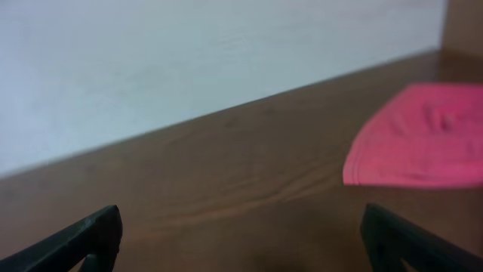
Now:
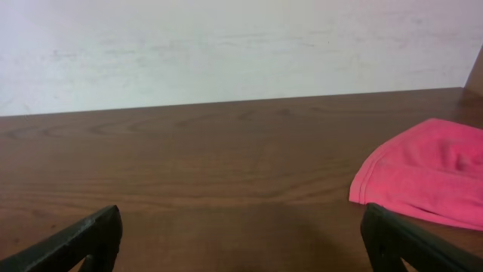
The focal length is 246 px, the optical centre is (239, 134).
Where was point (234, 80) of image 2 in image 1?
[214, 91]
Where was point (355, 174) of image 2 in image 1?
[346, 157]
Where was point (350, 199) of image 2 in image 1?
[345, 183]
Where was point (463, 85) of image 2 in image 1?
[437, 47]
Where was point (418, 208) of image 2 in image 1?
[411, 176]
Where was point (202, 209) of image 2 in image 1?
[204, 224]
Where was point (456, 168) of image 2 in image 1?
[442, 128]
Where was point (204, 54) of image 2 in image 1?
[180, 73]
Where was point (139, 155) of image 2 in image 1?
[137, 184]
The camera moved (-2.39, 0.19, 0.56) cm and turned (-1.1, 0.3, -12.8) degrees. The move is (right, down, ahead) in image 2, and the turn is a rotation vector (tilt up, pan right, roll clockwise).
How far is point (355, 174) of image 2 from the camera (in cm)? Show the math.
Match in image 1: (346, 157)
Lens distortion: small
Corrected for the turn = (346, 157) rotated by (1.1, -0.3, 12.8) degrees = (337, 175)
Shift in x = 337 - 355 = -18 px
Pixels from centre = 337 - 239 = 98 px
Depth = (focal length × move right - pixels from centre × move ahead) / shift = (246 × (-2.39) - 98 × 0.56) / (-18) = (-587.94 - 54.88) / (-18) = -642.82 / (-18) = 35.7 cm
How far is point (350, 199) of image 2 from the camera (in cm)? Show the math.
Match in image 1: (345, 183)
Lens distortion: small
Corrected for the turn = (345, 183) rotated by (1.1, -0.3, 12.8) degrees = (330, 200)
Shift in x = 330 - 350 = -20 px
Pixels from centre = 330 - 239 = 91 px
Depth = (focal length × move right - pixels from centre × move ahead) / shift = (246 × (-2.39) - 91 × 0.56) / (-20) = (-587.94 - 50.96) / (-20) = -638.9 / (-20) = 31.9 cm
